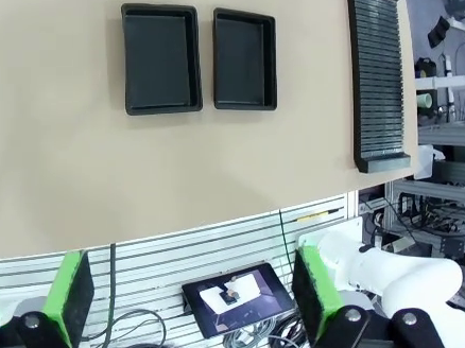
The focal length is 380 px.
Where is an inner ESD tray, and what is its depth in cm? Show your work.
Location: (160, 33)
Edge pixels: (125, 59), (197, 56)
Span in pixels = sqrt((197 - 125)**2 + (59 - 56)**2) = 72 px
Actual span ~ 13.0 cm
Depth = focal length * actual span / span in pixels = 380 * 13.0 / 72 = 68.6 cm
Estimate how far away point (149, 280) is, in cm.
83.2
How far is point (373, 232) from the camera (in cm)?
211.2
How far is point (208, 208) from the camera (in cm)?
72.6
